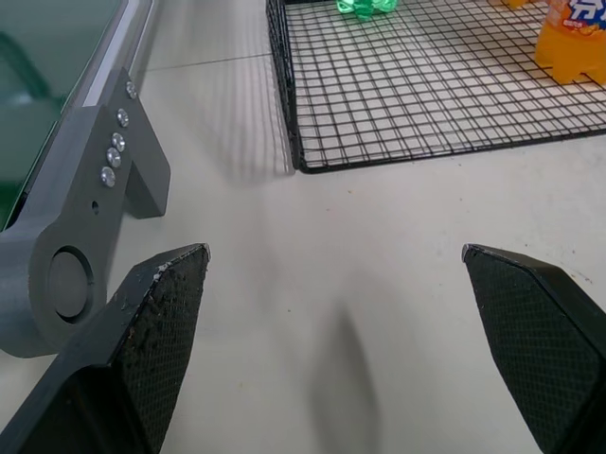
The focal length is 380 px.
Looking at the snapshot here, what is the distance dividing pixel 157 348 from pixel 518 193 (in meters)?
0.192

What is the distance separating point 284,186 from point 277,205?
0.049 feet

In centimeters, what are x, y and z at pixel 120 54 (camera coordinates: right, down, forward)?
(-9.3, -8.8, 18.7)

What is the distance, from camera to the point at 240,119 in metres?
0.258

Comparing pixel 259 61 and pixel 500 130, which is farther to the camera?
pixel 259 61

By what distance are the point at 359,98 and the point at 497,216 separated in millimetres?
130

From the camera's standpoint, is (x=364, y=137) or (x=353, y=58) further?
(x=353, y=58)

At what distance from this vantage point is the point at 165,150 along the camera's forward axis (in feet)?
0.790

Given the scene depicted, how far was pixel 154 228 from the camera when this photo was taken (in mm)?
195

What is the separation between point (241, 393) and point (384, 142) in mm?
165

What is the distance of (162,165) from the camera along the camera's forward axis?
21.1 centimetres

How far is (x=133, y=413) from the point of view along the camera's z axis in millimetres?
62

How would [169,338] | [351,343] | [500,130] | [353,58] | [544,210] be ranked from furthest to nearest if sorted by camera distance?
[353,58] → [500,130] → [544,210] → [351,343] → [169,338]

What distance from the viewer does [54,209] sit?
0.362 ft

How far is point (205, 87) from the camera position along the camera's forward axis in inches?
11.41

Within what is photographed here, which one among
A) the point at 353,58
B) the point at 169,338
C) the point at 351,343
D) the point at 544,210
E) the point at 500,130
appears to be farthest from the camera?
the point at 353,58

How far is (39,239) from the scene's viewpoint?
0.099 m

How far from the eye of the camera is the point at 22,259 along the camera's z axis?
0.310 feet

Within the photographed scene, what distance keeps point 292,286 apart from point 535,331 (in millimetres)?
107

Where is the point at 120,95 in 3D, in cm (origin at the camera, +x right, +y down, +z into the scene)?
(-8.4, -6.1, 17.0)

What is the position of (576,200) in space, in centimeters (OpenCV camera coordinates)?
(14.0, -1.4, 19.0)

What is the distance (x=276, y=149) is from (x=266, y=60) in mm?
121

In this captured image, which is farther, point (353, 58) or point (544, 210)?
point (353, 58)
